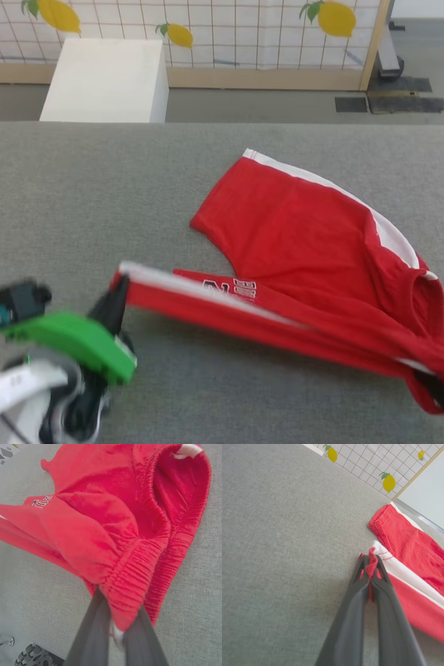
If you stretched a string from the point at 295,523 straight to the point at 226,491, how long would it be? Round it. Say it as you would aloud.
Eight centimetres
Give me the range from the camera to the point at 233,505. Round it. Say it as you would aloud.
Eighteen centimetres
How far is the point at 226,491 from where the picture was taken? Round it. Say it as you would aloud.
Eighteen centimetres
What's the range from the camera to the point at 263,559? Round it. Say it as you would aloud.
Sixteen centimetres
